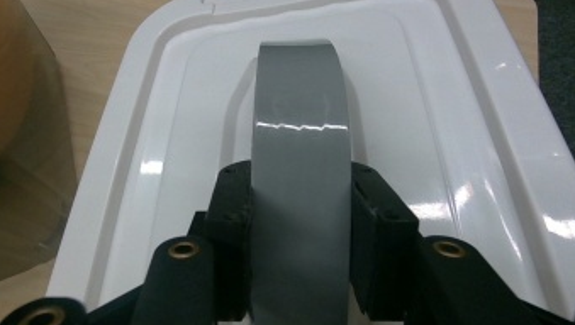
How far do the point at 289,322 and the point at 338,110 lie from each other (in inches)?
2.02

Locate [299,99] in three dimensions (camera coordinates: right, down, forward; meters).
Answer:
(0.003, -0.016, 0.093)

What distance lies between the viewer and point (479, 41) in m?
0.14

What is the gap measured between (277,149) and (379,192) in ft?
0.08

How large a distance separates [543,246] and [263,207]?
0.07 m

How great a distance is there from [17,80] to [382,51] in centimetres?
20.0

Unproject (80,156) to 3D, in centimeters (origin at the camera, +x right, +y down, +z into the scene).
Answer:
(-14.9, -0.4, 25.5)

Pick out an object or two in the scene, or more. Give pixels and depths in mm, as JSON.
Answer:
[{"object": "white lid", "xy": [455, 115], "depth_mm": 132}, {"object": "grey handle", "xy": [299, 158], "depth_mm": 87}]

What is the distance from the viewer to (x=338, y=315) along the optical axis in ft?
0.28

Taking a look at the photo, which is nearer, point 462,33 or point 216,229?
point 216,229

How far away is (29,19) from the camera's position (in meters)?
0.27

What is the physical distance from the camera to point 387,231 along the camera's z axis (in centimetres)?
7.0

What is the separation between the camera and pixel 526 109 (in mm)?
120

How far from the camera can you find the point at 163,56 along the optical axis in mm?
191

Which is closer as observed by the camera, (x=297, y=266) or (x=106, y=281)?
(x=297, y=266)

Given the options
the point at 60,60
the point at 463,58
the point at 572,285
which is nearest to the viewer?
the point at 572,285

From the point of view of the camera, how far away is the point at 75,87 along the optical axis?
0.942 ft

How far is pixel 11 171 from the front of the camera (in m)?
0.17
